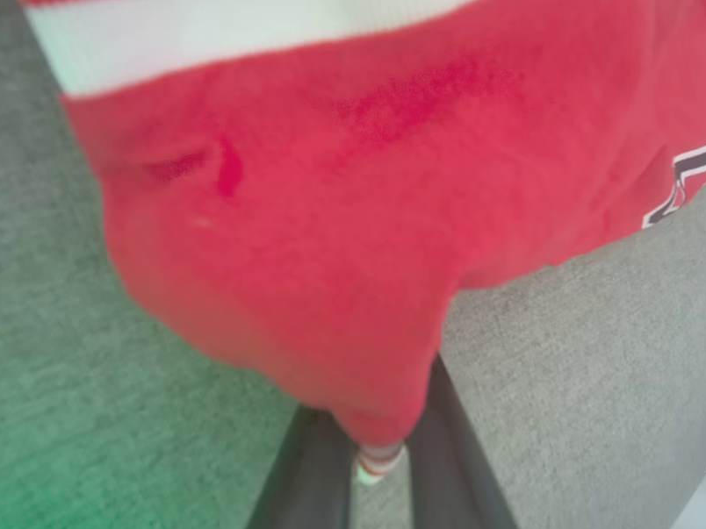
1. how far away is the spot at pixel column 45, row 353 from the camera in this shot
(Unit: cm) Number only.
8.2
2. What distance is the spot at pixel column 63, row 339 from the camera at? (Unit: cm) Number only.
8.3
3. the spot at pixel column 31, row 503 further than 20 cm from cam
no
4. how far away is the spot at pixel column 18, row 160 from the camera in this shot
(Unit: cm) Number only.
8.0
